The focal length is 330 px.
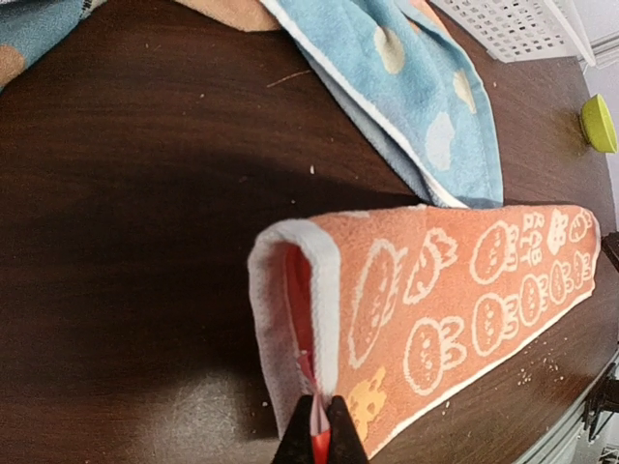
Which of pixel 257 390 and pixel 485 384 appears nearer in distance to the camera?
pixel 257 390

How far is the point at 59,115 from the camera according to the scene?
4.50 inches

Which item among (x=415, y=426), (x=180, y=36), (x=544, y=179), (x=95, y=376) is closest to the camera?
(x=95, y=376)

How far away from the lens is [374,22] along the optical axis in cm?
18.1

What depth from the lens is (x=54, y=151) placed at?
11.4 centimetres

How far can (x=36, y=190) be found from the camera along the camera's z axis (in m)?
0.109

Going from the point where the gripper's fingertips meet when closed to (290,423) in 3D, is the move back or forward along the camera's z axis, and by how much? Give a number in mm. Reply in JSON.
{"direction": "back", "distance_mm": 19}

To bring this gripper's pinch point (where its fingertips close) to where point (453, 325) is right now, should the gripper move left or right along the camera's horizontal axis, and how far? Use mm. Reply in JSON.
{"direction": "right", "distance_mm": 91}

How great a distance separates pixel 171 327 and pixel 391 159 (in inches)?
6.03

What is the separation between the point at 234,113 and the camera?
156 millimetres

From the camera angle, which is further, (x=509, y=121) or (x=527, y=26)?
(x=509, y=121)

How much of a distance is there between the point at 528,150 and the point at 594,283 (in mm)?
243

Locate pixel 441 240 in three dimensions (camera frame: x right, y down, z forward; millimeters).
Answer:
(79, -1, 197)

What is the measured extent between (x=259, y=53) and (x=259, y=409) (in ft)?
0.639

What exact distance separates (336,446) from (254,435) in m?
0.103

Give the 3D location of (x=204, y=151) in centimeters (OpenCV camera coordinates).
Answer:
(-5.5, -4.4, 14.8)

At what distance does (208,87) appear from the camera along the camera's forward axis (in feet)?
0.493

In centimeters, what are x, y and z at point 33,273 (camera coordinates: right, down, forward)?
(-12.7, 1.4, 10.6)

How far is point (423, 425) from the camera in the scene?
0.643 feet

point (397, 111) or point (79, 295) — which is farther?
point (397, 111)

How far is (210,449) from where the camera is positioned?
0.135 m

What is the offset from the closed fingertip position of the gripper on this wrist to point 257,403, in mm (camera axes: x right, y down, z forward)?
(-31, 29, 56)

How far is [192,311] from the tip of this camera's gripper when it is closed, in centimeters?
7.8

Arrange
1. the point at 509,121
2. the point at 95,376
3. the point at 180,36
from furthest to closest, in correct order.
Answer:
the point at 509,121 > the point at 180,36 > the point at 95,376

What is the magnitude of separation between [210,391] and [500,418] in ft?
0.864

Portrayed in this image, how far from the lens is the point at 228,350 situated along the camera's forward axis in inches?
5.73

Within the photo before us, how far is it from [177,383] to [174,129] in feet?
0.398
